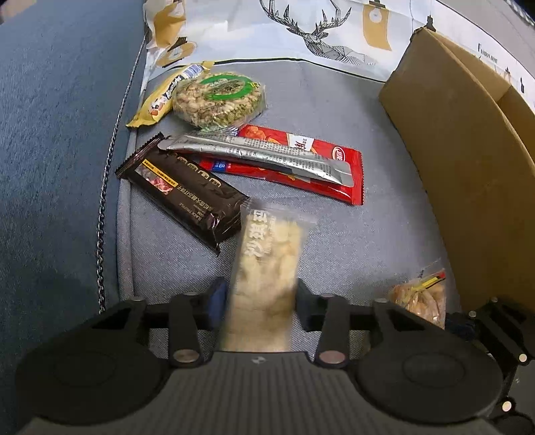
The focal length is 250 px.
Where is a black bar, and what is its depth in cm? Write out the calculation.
Location: (187, 190)
Opposite edges: (167, 213), (203, 169)
Size in pixels = sqrt((203 - 167)^2 + (213 - 169)^2) = 57 px
Actual size: about 4.3 cm
Distance from the camera = focal length * actual size / size in pixels = 250 * 4.3 / 57 = 18.9 cm
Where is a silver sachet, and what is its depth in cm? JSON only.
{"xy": [261, 154], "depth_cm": 19.0}
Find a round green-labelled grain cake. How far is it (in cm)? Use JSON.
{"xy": [220, 97], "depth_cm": 20.1}
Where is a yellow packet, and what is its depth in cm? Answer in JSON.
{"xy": [160, 100], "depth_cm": 20.8}
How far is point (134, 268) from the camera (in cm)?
16.7
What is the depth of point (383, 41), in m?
0.362
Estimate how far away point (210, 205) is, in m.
0.174
